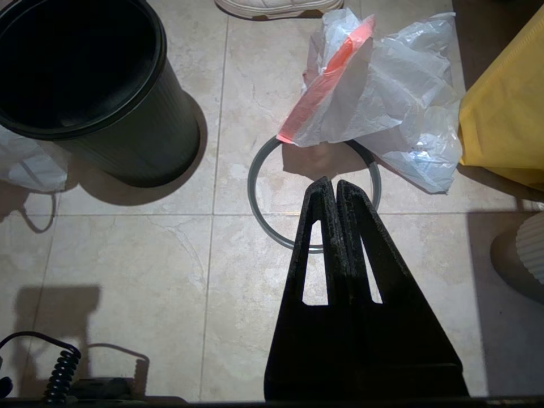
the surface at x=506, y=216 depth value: 65 centimetres
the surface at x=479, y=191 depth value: 67 centimetres
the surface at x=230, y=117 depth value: 77 centimetres
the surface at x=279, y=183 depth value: 72 centimetres
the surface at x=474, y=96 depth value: 61 centimetres
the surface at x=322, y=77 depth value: 44 centimetres
